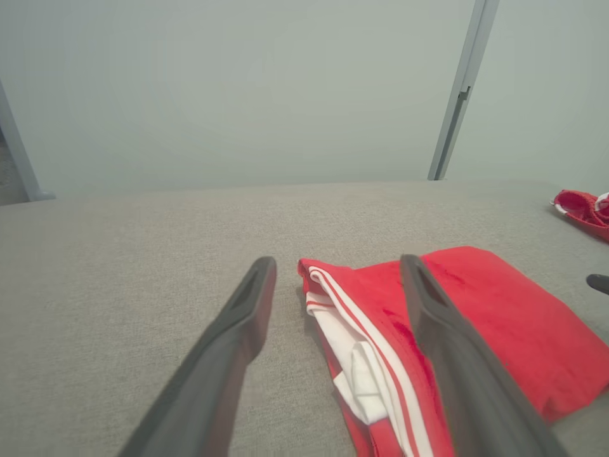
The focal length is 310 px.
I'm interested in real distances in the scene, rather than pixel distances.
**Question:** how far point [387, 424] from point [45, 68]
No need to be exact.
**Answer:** Close to 29 inches.

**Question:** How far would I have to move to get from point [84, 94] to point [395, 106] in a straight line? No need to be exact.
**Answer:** Roughly 25 inches.

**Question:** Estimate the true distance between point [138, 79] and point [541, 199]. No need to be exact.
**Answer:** About 30 inches, straight-line.

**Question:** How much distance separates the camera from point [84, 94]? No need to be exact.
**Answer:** Its depth is about 24 inches.

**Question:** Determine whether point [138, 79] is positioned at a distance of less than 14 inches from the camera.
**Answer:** No.

